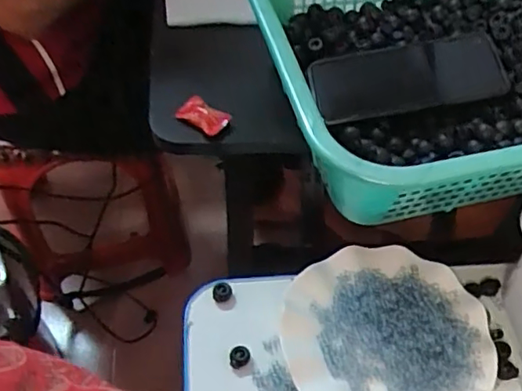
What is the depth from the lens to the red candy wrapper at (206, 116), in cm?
50.7
